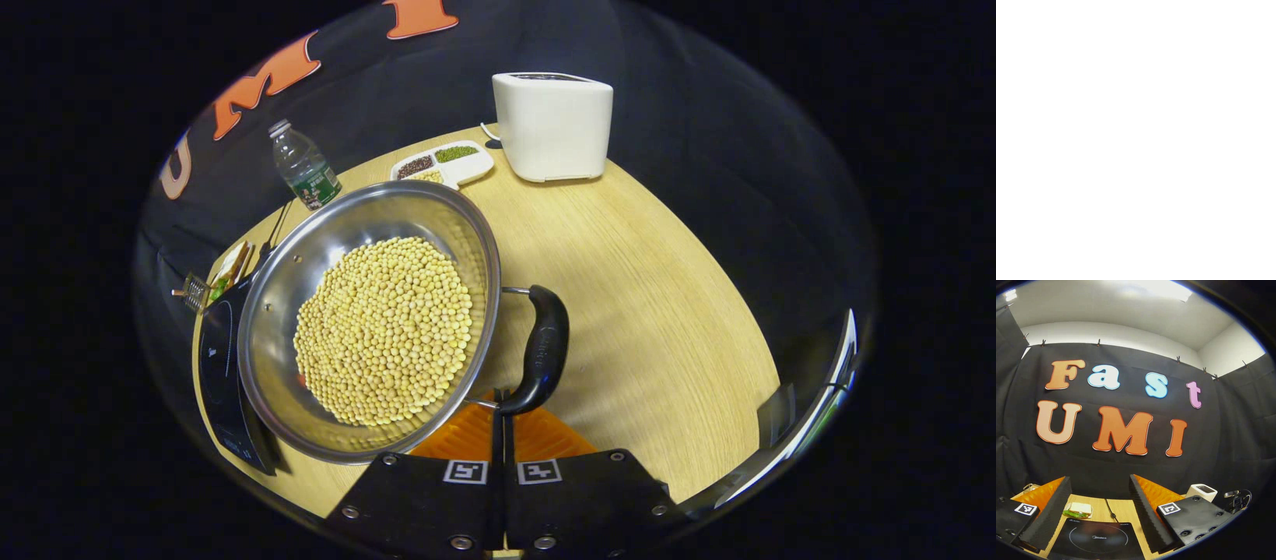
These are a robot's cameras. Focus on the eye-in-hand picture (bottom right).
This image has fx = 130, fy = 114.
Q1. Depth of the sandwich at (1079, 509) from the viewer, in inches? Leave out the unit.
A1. 15.5

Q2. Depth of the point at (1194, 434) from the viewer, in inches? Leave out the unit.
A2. 34.4

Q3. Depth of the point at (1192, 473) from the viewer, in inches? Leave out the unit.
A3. 30.8

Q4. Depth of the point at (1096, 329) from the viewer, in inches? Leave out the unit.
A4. 73.7

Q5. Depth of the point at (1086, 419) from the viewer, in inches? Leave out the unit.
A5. 28.8

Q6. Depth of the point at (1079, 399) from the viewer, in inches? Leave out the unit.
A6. 29.5

